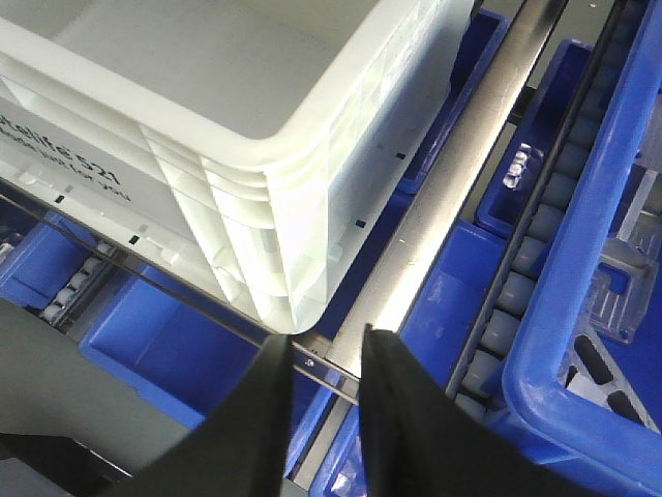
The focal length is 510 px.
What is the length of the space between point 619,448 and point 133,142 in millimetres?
248

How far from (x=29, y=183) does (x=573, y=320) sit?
0.40m

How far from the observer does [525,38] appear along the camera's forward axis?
1.597 feet

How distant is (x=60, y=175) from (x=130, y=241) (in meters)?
0.07

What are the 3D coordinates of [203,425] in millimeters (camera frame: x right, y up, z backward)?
(-20, -31, -81)

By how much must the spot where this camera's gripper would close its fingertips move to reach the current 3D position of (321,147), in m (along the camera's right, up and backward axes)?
(-0.004, 0.066, -0.101)

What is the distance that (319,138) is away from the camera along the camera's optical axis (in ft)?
0.65

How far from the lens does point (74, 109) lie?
0.776ft

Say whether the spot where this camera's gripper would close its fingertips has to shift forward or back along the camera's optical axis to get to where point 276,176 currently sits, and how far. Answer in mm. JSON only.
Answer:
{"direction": "forward", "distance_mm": 80}

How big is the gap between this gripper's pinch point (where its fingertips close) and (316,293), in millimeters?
244

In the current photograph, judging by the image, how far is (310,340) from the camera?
39.0 cm

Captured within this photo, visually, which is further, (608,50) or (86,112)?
(608,50)

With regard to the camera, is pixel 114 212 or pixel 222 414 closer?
pixel 222 414

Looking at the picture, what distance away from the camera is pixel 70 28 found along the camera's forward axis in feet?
1.73

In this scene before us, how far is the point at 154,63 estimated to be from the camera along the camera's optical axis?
50.5 cm

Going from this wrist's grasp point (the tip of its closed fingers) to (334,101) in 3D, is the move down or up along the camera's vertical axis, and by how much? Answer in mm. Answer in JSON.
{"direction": "up", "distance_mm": 81}

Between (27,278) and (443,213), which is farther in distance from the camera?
(27,278)

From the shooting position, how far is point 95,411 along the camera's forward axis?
1.14m

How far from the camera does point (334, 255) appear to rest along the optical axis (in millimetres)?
379

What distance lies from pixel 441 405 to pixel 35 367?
132.3cm

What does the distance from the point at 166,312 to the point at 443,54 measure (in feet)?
2.46

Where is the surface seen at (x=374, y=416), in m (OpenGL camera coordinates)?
(0.009, -0.037, -0.103)

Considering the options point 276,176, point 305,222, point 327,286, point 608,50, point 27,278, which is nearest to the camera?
point 276,176

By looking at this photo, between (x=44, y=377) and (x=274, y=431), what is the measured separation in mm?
1291

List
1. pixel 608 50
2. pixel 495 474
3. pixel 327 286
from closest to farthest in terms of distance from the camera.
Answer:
pixel 495 474 < pixel 327 286 < pixel 608 50

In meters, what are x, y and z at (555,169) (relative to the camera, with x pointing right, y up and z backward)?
(0.190, 0.053, -0.436)

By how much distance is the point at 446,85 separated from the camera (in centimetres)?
47.4
